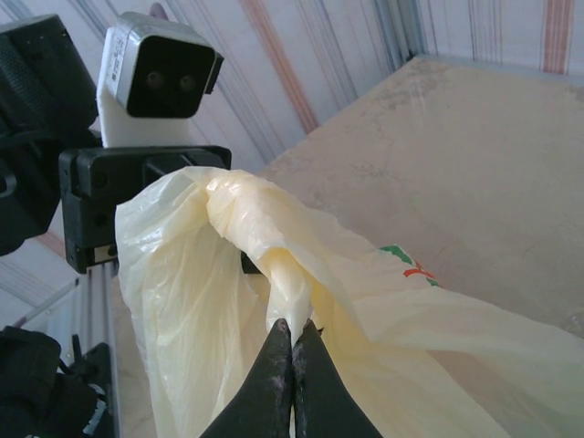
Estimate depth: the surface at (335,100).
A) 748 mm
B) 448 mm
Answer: A) 748 mm
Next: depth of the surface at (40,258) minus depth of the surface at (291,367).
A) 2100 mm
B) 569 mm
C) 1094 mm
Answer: B) 569 mm
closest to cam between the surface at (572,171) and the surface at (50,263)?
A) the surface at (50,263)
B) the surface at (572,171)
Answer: B) the surface at (572,171)
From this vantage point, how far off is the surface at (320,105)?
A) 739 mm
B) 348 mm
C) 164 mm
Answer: A) 739 mm
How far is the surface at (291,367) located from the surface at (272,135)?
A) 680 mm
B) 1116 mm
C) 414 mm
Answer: A) 680 mm
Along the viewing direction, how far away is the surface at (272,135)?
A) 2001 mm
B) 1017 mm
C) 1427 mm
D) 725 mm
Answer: D) 725 mm
